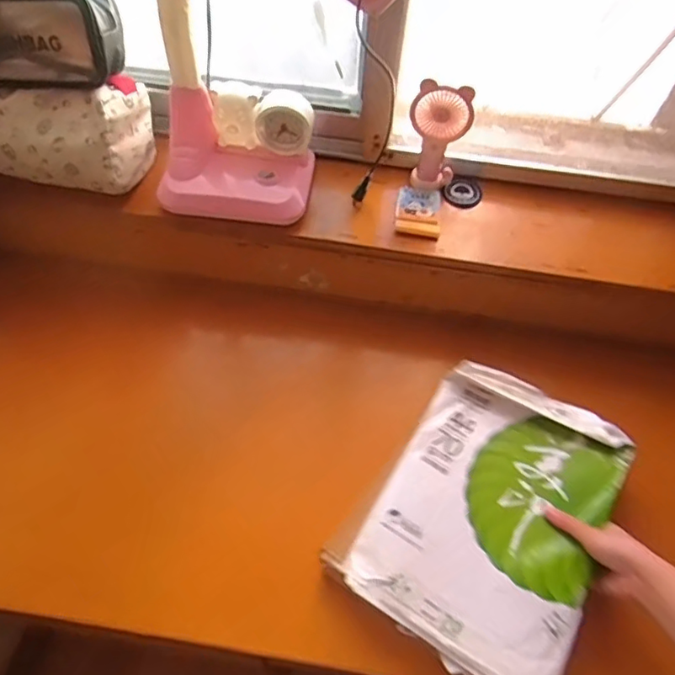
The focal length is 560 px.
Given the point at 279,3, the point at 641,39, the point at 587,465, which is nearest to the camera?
the point at 587,465

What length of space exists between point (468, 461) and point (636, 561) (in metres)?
0.21

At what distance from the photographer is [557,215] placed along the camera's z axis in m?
0.84

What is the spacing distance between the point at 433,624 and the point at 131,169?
0.69m

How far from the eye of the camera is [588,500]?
68.1cm

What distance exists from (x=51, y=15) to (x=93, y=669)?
1.17 metres

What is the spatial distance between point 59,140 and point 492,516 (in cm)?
72.3

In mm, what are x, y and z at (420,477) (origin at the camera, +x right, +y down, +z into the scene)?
(103, 175, 700)

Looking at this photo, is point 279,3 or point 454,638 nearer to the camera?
point 454,638

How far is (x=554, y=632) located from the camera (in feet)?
1.92

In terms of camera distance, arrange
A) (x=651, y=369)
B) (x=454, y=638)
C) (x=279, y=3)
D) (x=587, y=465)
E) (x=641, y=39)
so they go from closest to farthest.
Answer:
(x=454, y=638)
(x=587, y=465)
(x=279, y=3)
(x=651, y=369)
(x=641, y=39)

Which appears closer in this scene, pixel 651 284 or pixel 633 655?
pixel 633 655

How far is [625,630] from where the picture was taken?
611 millimetres

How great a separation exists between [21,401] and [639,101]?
1.18m

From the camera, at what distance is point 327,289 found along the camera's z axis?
0.85 m

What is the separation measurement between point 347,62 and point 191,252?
355 millimetres

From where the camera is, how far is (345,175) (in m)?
0.86

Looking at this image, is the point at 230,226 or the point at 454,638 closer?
the point at 454,638

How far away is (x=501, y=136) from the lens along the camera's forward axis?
1.01 meters

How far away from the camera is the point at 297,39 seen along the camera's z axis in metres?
0.80

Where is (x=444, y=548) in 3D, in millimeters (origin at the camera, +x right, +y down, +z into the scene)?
(123, 241, 642)

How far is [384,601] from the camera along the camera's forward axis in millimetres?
610

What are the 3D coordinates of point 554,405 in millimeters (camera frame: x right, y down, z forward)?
(279, 87, 723)
